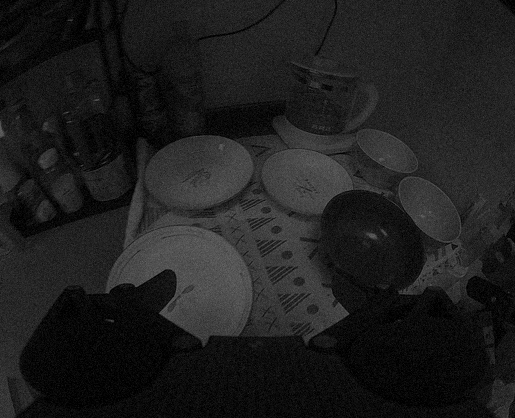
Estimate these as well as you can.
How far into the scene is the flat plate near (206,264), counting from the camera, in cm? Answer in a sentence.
It's roughly 33 cm from the lens.
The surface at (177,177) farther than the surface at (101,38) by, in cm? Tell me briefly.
23 cm.
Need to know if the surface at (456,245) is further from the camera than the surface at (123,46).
yes
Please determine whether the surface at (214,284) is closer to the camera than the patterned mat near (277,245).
yes
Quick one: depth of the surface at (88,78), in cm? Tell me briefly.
Close to 34 cm.
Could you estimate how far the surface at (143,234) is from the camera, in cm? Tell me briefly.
Estimated at 32 cm.
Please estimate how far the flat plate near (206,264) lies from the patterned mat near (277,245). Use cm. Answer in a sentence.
They're about 11 cm apart.
